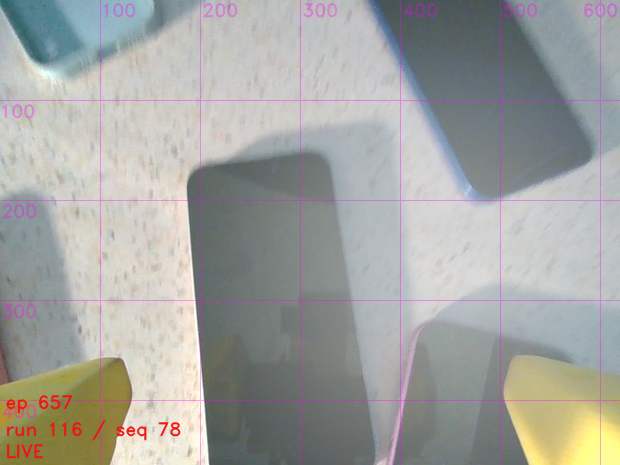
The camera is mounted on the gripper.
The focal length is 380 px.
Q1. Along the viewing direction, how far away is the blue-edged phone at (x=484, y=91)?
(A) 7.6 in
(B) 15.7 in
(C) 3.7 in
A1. A

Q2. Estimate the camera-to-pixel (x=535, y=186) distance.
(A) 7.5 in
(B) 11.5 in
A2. A

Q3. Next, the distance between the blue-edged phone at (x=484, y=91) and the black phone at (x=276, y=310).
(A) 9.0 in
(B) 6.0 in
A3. B

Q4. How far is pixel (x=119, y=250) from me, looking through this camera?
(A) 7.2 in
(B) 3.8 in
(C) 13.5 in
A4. A

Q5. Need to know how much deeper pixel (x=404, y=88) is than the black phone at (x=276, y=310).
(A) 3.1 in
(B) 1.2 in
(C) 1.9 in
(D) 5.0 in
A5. B

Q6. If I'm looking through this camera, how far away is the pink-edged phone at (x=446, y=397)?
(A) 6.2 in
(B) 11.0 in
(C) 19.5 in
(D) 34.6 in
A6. A

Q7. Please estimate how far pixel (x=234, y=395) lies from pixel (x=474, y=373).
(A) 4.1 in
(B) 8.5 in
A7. A

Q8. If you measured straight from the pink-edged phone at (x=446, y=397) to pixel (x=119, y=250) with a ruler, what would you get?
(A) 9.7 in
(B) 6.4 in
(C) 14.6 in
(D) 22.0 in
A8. B

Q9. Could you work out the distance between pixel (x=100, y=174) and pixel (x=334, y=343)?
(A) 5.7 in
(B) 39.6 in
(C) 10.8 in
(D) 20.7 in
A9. A

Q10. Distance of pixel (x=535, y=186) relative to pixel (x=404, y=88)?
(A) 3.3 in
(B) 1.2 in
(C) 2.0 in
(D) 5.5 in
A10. A

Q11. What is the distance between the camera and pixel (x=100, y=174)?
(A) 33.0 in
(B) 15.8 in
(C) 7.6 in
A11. C

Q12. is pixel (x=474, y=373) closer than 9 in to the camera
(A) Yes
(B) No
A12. A

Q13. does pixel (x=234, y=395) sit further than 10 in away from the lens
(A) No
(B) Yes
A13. A

